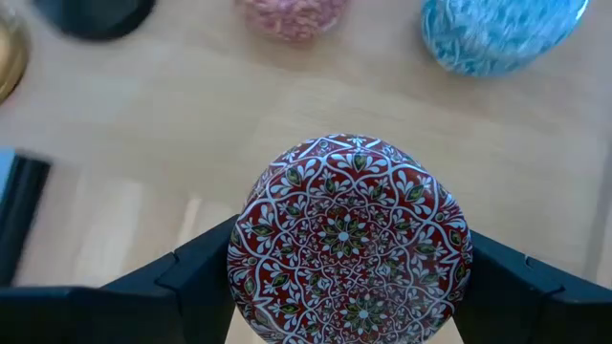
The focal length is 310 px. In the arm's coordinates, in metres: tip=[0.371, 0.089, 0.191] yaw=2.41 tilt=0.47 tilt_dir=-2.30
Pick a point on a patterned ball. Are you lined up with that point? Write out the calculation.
Patterned ball: pixel (349, 253)
Where the gripper would land: (337, 228)
Offset right in the picture ≈ 0.000 m
Offset up in the picture ≈ -0.004 m
Picture right, in the arm's axes = (cos(yaw), sin(yaw)) = (cos(2.41), sin(2.41)) = (-0.744, 0.668)
Picture up, in the arm's axes = (-sin(yaw), cos(yaw)) = (-0.668, -0.744)
Move = offset right · picture right + offset up · picture up = 0.000 · (-0.744, 0.668) + (-0.004) · (-0.668, -0.744) = (0.003, 0.003) m
Goal = tip + move = (0.371, 0.089) + (0.003, 0.003) = (0.374, 0.092) m
Length of the move = √(0.003² + 0.003²) = 0.004 m
Lined up (within 0.02 m)? 0.004 < 0.02, so yes
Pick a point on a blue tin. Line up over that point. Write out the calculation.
Blue tin: pixel (488, 36)
Where the gripper would land: (337, 228)
Offset right in the picture ≈ 0.062 m
Offset up in the picture ≈ 0.076 m
Picture right, in the arm's axes = (cos(yaw), sin(yaw)) = (cos(2.41), sin(2.41)) = (-0.744, 0.668)
Picture up, in the arm's axes = (-sin(yaw), cos(yaw)) = (-0.668, -0.744)
Move = offset right · picture right + offset up · picture up = 0.062 · (-0.744, 0.668) + 0.076 · (-0.668, -0.744) = (-0.097, -0.015) m
Goal = tip + move = (0.371, 0.089) + (-0.097, -0.015) = (0.274, 0.074) m
Length of the move = √((-0.097)² + (-0.015)²) = 0.098 m
Already lined up (within 0.02 m)? 0.098 ≥ 0.02, so no
